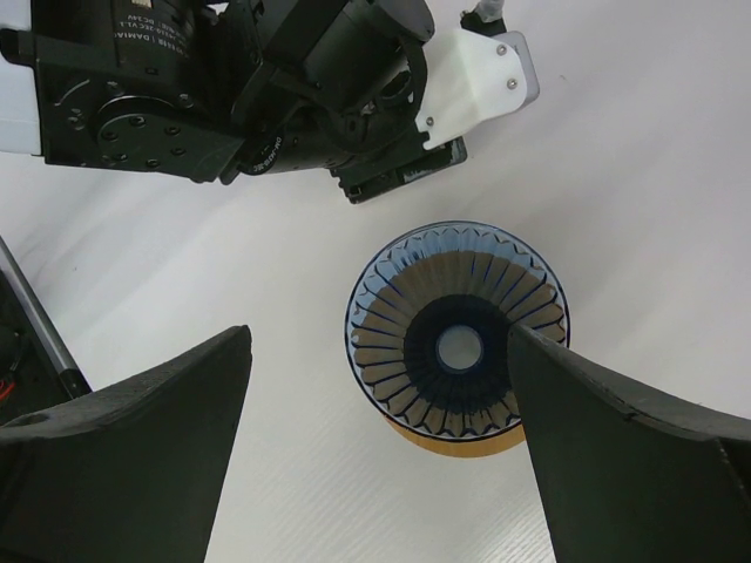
To center on the blue ribbed dripper located at (458, 299), the arm must translate right.
The z-distance from the camera to the blue ribbed dripper located at (458, 299) is 11 inches.
